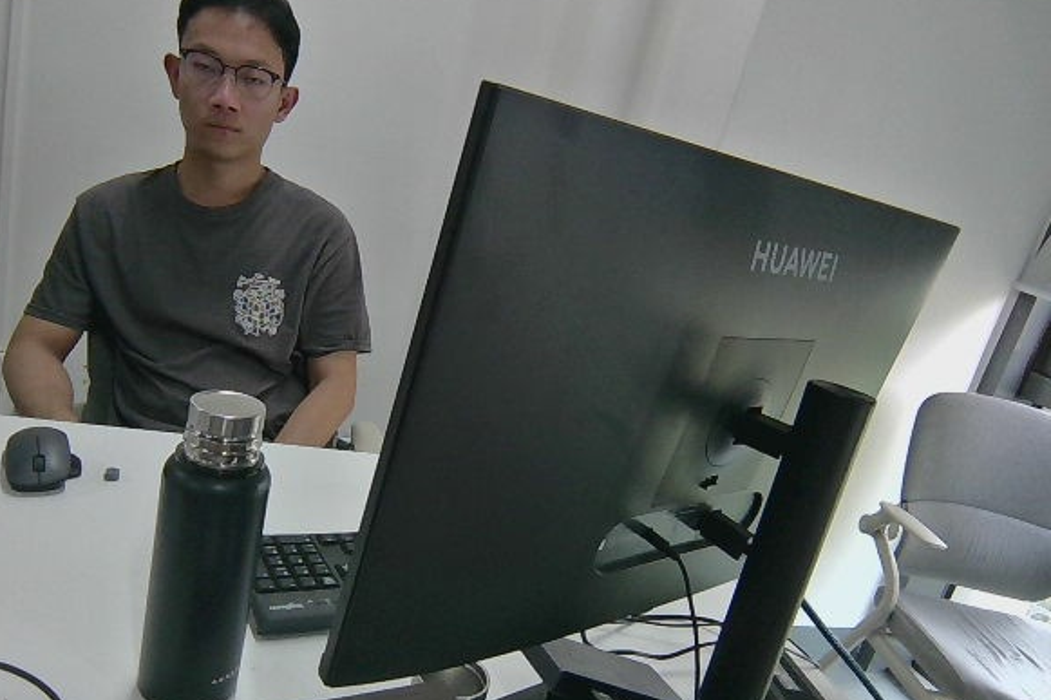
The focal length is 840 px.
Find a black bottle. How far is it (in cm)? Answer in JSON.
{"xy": [216, 480], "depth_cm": 53.9}
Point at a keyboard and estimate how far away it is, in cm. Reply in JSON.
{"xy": [301, 570], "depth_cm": 76.2}
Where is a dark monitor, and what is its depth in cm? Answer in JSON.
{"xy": [635, 284], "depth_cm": 43.5}
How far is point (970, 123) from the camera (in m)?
1.810
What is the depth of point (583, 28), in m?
2.168
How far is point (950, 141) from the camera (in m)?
1.813
